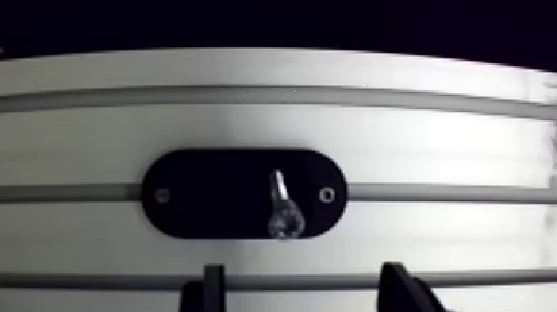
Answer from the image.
| depth of the slotted table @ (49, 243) | 28 centimeters |
| the black oval holder length estimate | 10 centimeters |
| estimated width of the black oval holder | 4 centimeters |
| camera range to the black oval holder | 25 centimeters |
